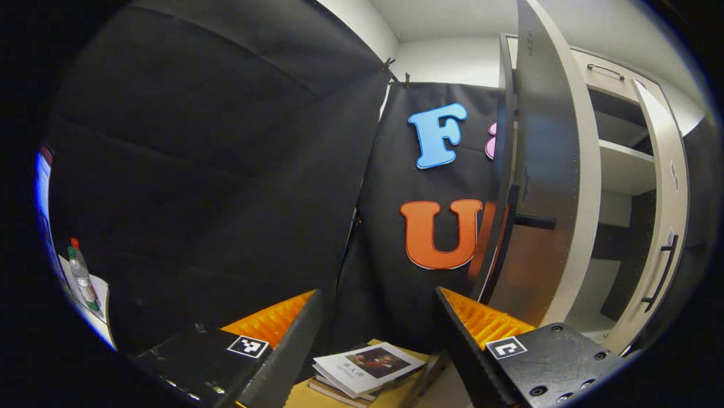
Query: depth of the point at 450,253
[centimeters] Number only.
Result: 82.5
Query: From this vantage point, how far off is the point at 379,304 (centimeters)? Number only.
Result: 87.3
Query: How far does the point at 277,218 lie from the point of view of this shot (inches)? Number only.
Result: 26.3
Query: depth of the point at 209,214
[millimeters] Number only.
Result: 510
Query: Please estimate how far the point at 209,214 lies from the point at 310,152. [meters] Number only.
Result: 0.390
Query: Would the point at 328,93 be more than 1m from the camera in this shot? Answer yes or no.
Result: No.
